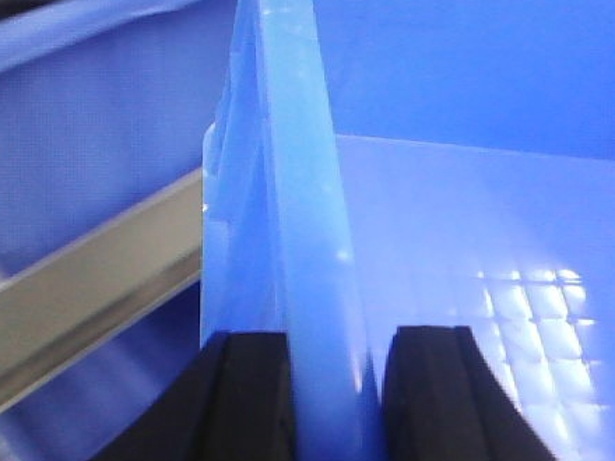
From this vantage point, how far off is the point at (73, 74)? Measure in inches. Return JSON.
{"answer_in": 12.9}
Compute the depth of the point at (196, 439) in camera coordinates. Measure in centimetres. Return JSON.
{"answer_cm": 8.3}
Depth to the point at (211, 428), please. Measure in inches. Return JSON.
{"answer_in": 3.4}
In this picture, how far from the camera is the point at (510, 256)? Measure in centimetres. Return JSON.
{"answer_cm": 35.6}
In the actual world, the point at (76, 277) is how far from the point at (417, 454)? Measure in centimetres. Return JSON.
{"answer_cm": 36.9}
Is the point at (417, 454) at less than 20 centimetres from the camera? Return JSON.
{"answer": true}
